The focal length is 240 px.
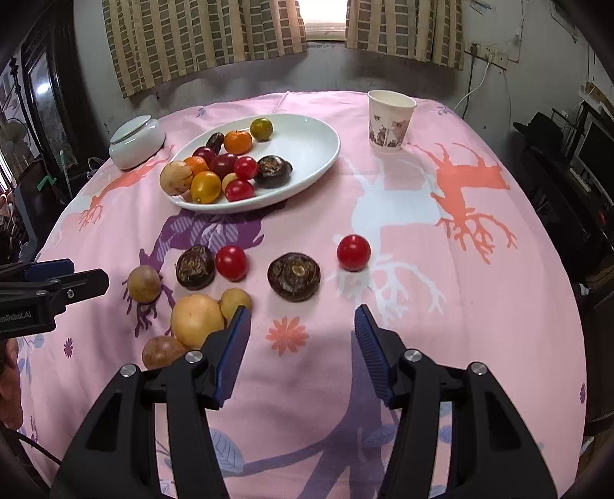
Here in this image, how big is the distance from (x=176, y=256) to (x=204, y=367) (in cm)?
19.4

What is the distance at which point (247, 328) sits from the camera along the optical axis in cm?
11.5

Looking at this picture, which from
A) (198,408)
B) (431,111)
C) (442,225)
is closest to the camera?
(198,408)

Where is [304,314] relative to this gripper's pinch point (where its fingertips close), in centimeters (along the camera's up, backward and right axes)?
(-1.5, -6.1, -0.1)

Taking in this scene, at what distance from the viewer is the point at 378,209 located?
25.0cm

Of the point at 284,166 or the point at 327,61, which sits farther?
the point at 327,61

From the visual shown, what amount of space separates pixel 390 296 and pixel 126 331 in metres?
0.262

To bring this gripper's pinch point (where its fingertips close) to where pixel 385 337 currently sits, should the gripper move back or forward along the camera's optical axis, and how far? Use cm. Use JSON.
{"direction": "back", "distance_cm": 3.9}

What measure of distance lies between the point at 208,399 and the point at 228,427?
116mm

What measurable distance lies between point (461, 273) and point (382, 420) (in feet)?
0.490

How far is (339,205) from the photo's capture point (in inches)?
10.22

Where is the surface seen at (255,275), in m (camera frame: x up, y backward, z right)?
(-0.023, -0.216, -0.045)

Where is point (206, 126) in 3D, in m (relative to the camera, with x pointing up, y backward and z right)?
(0.264, -0.422, -0.207)

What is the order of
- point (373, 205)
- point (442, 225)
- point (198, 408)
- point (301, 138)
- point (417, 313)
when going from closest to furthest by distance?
point (198, 408), point (417, 313), point (442, 225), point (373, 205), point (301, 138)

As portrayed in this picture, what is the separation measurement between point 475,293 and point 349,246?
0.131m

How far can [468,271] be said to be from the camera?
7.45 inches

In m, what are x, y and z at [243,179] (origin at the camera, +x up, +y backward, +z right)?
(0.081, -0.254, -0.069)

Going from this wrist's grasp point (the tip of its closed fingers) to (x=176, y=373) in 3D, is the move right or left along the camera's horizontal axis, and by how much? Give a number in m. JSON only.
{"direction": "left", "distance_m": 0.044}

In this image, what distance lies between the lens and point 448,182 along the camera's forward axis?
26.0cm

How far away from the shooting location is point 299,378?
159 mm

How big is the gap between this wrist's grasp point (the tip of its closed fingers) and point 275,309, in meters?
0.071

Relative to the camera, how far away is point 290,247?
9.12 inches

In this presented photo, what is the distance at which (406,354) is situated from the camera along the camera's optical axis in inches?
2.95

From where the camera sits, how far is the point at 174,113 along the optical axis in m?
0.540

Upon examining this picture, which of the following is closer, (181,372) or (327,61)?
(181,372)

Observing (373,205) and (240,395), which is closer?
(240,395)

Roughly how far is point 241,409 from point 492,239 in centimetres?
29.4
